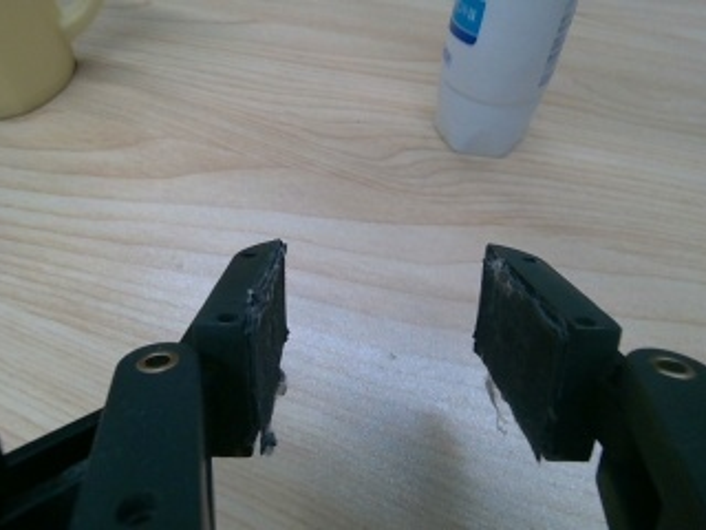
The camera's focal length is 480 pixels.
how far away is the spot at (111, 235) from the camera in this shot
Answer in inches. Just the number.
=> 6.5
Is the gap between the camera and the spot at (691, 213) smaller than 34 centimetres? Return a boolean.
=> True
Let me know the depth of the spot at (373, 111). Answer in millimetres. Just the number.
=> 203
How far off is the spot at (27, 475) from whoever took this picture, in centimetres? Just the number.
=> 6.1
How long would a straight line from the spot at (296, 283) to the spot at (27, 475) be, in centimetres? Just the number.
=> 9.7
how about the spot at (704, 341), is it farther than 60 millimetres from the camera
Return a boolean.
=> True
